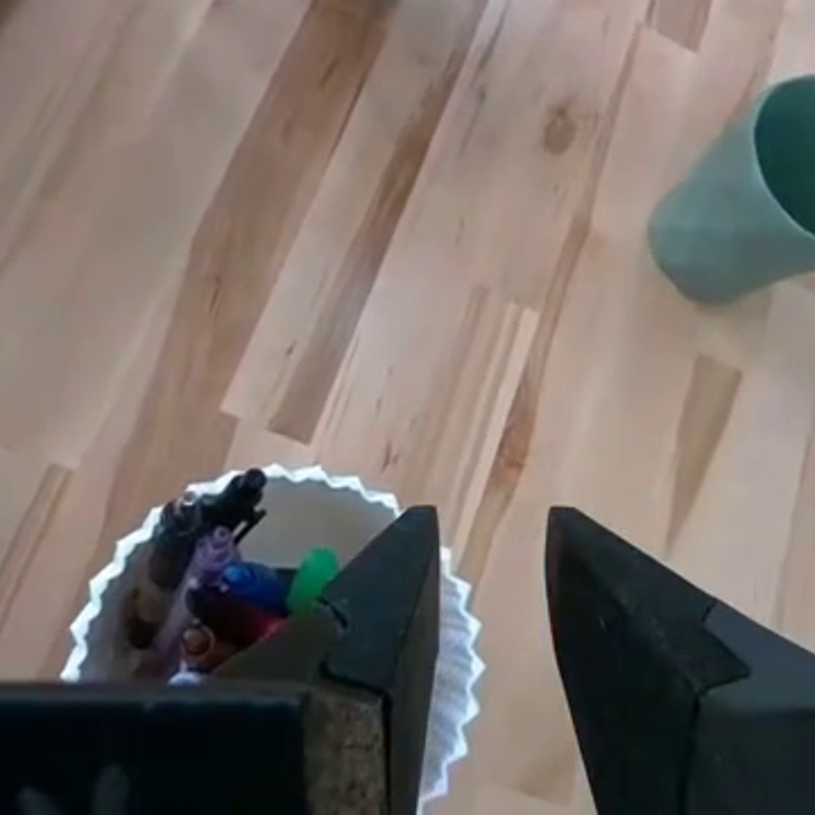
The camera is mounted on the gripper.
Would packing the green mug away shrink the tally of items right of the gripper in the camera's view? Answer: yes
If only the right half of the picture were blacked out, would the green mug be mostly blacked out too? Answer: yes
